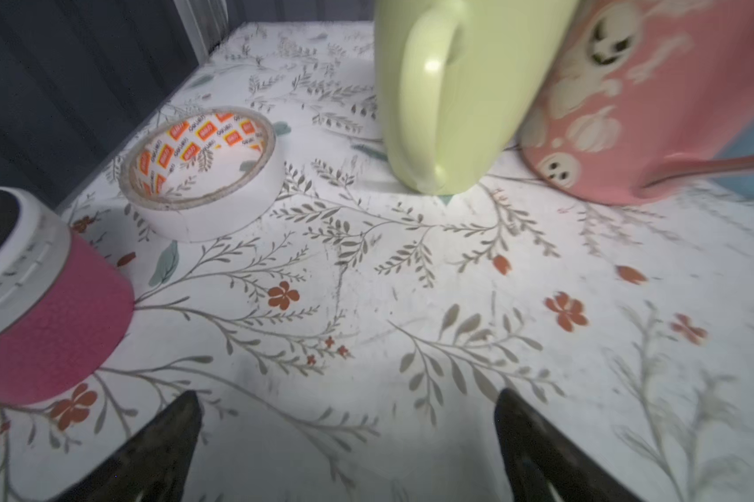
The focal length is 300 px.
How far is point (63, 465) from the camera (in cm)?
10.7
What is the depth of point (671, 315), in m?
0.126
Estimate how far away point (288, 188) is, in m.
0.188
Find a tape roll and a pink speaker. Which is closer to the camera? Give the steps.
Tape roll: at (202, 170), depth ≈ 20.3 cm
Pink speaker: at (15, 303), depth ≈ 9.5 cm
Compare the depths: 9.5 < 20.3
Closer: pink speaker
